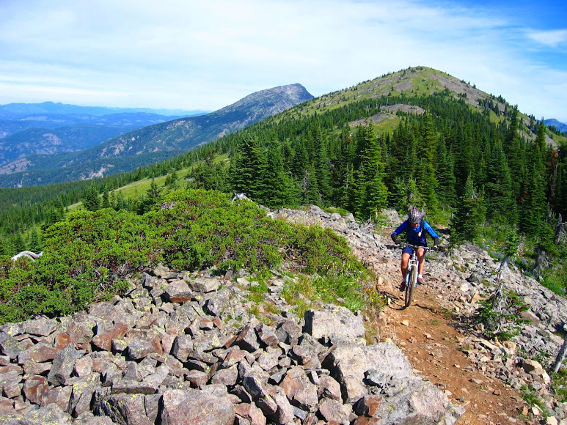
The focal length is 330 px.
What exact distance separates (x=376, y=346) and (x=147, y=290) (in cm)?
619

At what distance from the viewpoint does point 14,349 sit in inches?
244

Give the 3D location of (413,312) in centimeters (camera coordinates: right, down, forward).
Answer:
(439, 339, 1127)

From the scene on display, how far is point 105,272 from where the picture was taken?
905 cm

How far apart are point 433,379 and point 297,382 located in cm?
364

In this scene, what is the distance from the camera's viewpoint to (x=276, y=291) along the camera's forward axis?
9.89 meters

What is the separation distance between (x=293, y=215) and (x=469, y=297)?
483 inches

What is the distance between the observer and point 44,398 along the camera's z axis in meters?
5.12

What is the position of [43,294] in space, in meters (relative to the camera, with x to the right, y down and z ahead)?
(-5.69, 1.96, 7.90)

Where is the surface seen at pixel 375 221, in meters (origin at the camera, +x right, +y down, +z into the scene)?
(10.06, 1.00, 36.25)

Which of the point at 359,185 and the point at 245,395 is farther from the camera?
the point at 359,185

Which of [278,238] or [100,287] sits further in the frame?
[278,238]

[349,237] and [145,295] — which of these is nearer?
[145,295]

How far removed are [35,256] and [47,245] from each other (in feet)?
1.91

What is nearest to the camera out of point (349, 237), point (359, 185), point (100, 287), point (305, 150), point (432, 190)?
point (100, 287)

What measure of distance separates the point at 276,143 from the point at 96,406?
214 feet

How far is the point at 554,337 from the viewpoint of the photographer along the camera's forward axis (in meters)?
12.6

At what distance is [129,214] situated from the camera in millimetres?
14266

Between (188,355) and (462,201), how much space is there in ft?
116

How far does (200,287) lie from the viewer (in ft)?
29.8

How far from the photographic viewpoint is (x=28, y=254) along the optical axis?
12094 mm

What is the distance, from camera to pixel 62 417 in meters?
4.75

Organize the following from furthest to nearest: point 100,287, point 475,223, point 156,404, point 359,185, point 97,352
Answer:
point 359,185 > point 475,223 > point 100,287 > point 97,352 > point 156,404
